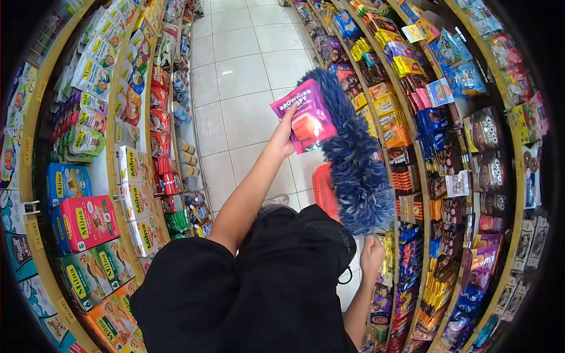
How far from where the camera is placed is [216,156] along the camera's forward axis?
1203mm

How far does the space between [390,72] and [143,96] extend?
1114 millimetres

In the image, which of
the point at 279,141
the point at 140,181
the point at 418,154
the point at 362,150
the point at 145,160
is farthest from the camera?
the point at 418,154

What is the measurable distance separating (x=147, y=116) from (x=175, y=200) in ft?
1.404

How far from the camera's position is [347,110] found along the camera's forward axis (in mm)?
366

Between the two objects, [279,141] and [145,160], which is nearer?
[279,141]

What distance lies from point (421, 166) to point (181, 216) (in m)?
1.094

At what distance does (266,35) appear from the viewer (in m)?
1.272

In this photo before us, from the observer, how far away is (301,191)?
1265mm

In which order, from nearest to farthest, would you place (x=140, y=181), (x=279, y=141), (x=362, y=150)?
(x=362, y=150) < (x=279, y=141) < (x=140, y=181)

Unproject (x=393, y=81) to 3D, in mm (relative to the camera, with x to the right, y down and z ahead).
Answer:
(534, -433, 615)

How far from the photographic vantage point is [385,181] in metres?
0.355

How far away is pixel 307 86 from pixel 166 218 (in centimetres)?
78.4

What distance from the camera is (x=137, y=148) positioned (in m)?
0.543

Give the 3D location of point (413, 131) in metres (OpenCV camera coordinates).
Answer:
(0.595, -0.197, 0.606)

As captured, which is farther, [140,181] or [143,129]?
[143,129]

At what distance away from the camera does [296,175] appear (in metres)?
1.260

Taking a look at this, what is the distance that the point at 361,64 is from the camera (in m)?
0.834

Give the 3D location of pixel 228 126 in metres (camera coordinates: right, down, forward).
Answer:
(-0.335, -0.354, 1.217)

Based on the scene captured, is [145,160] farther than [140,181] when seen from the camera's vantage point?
Yes

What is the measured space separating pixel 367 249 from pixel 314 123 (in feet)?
1.091

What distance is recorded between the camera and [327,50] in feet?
3.440

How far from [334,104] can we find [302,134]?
0.327 feet
